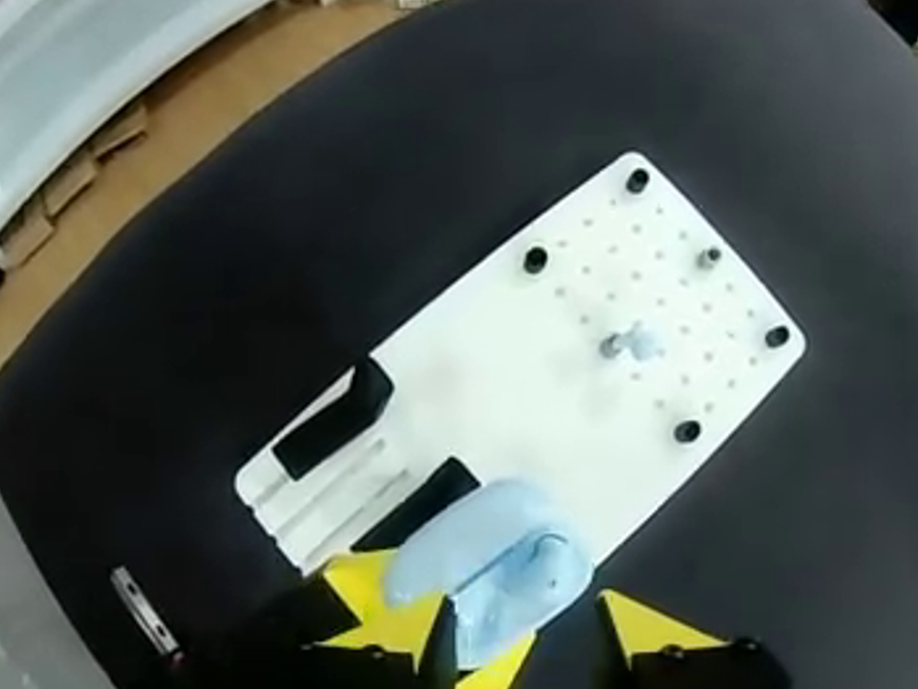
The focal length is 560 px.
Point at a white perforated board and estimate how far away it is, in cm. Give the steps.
Position in the image: (506, 385)
Edge pixels: (431, 306), (626, 541)
Apparent span = sqrt((626 - 431)^2 + (541 - 306)^2) = 305 px
True span ≈ 15.9 cm
Distance from the camera = focal length * true span / apparent span = 560 * 15.9 / 305 = 29.2 cm
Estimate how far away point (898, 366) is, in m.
0.323
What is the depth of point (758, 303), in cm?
30.9
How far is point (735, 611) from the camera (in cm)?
28.7
